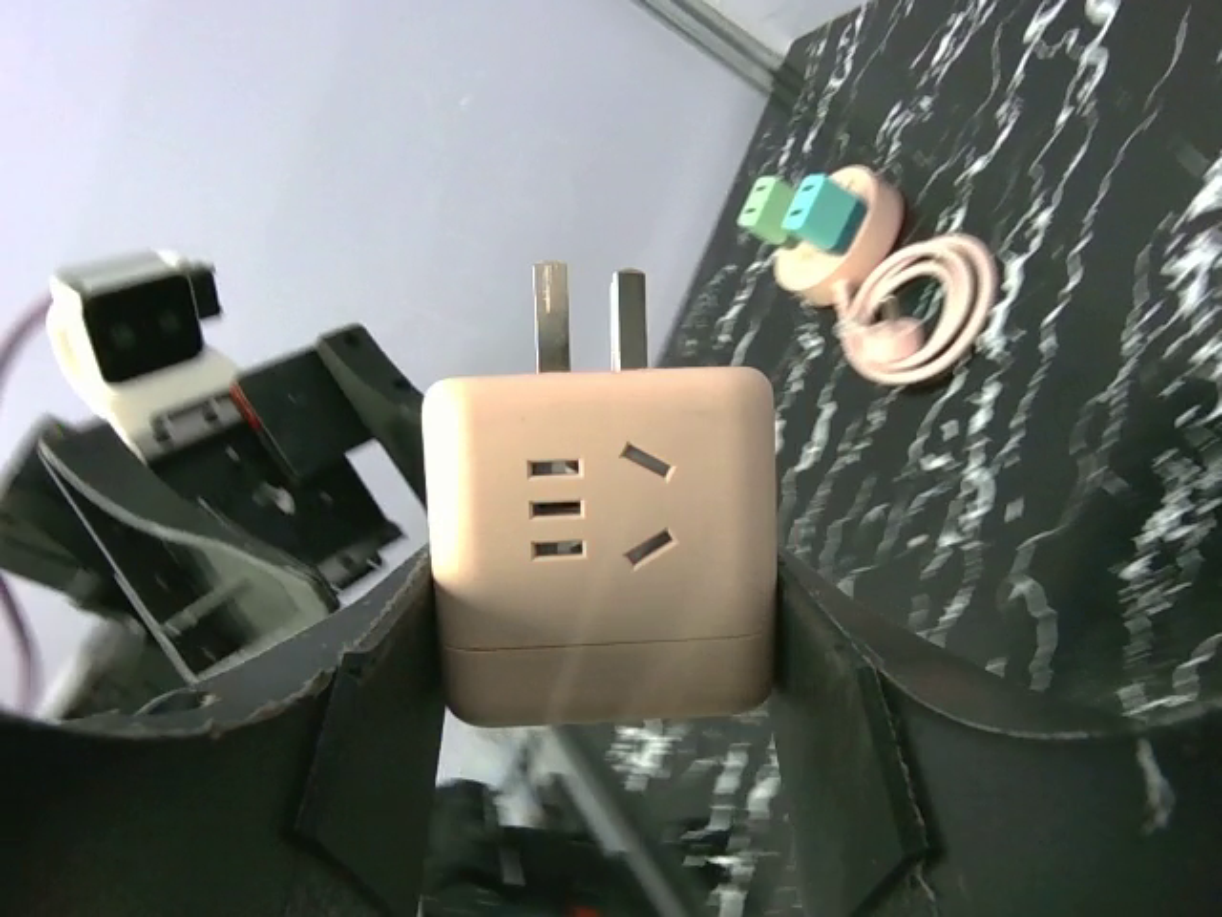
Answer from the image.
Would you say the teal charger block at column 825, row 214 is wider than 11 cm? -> no
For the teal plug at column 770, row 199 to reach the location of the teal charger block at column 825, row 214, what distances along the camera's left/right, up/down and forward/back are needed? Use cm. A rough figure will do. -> 3 cm right; 3 cm down; 5 cm back
